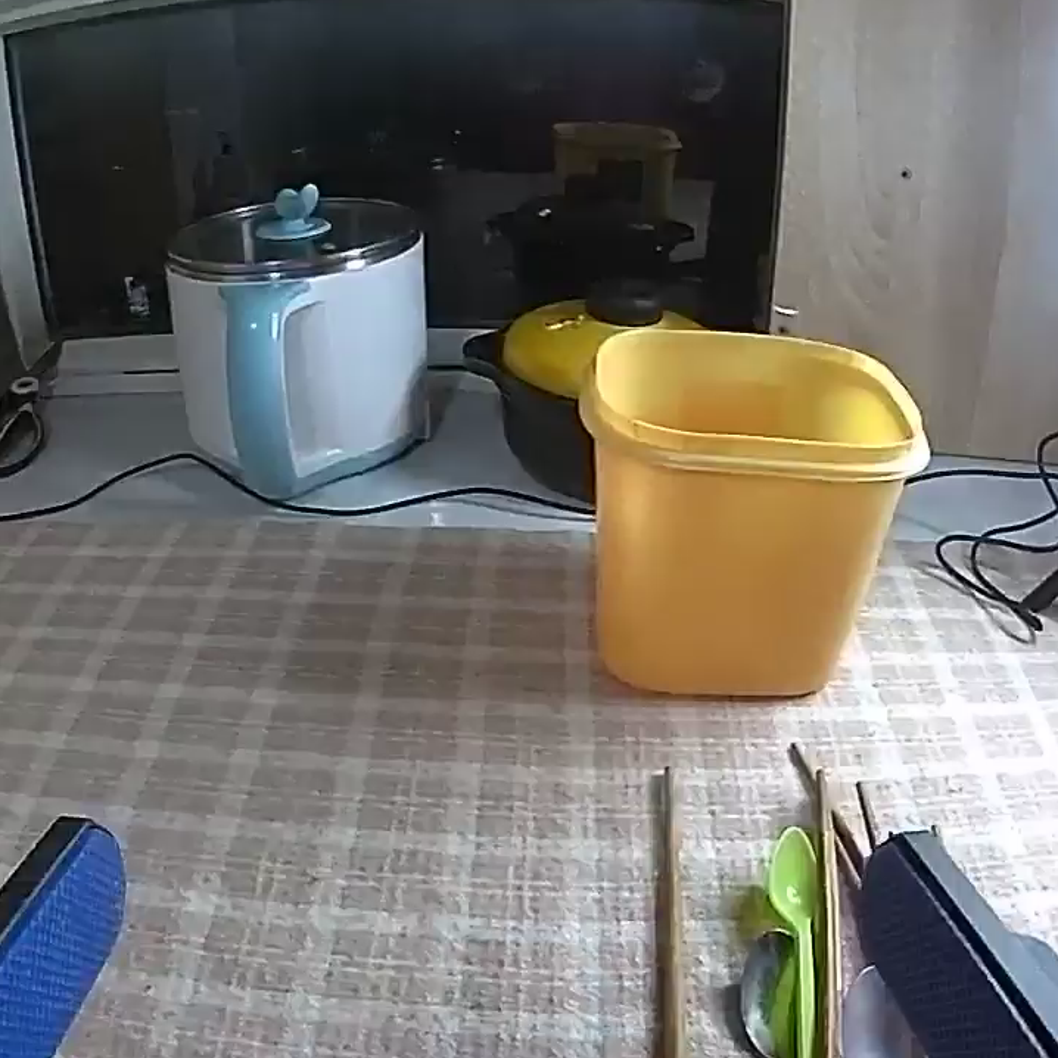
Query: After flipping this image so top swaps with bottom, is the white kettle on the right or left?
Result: Left
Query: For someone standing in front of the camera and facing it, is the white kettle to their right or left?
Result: Right
